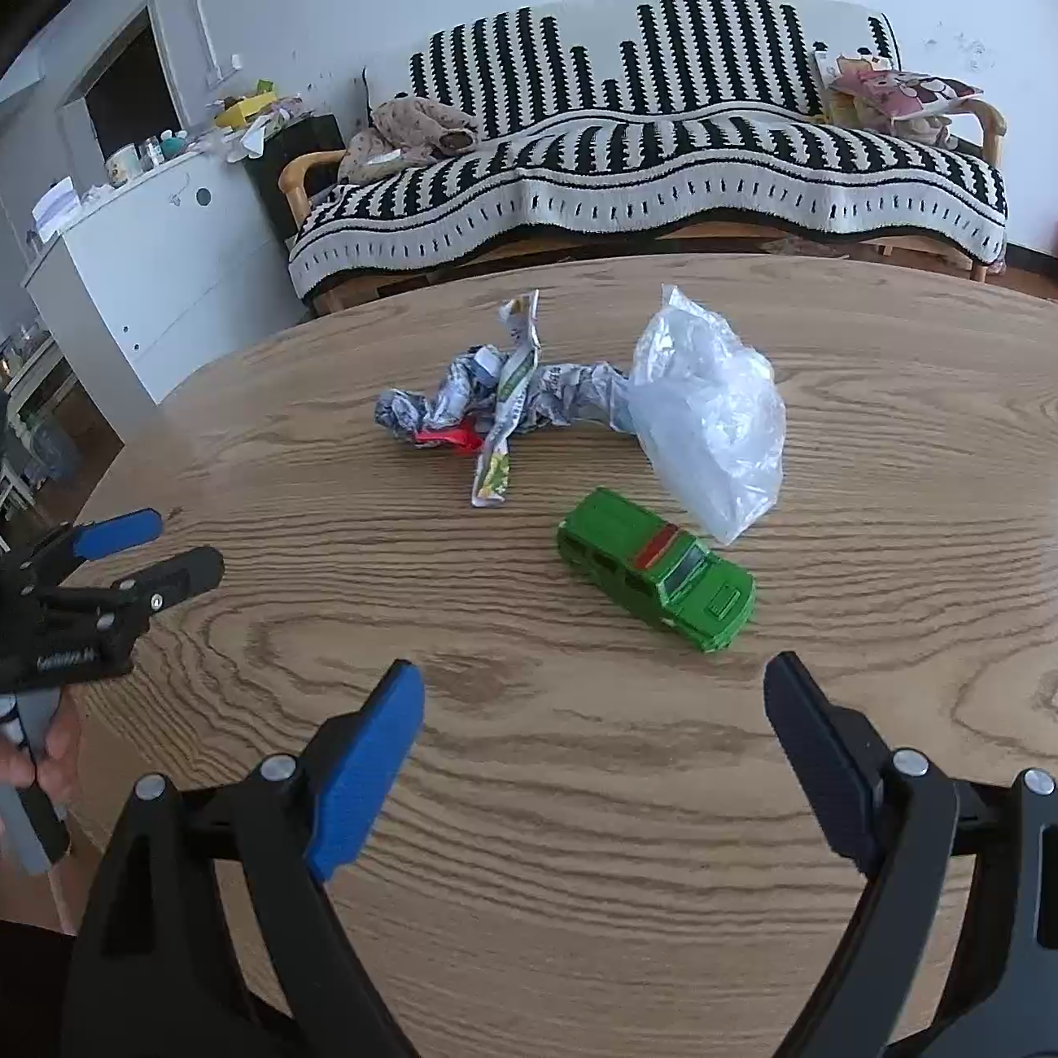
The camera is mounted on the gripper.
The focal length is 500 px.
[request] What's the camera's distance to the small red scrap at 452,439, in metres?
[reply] 0.244 m.
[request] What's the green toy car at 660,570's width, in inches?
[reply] 1.5 in.
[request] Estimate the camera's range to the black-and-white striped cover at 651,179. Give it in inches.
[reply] 29.8 in.
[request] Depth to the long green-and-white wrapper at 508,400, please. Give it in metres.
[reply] 0.235 m.
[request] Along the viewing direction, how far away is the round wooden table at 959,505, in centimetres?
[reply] 19.1 cm.
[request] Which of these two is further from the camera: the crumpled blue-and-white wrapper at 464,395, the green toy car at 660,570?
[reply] The crumpled blue-and-white wrapper.
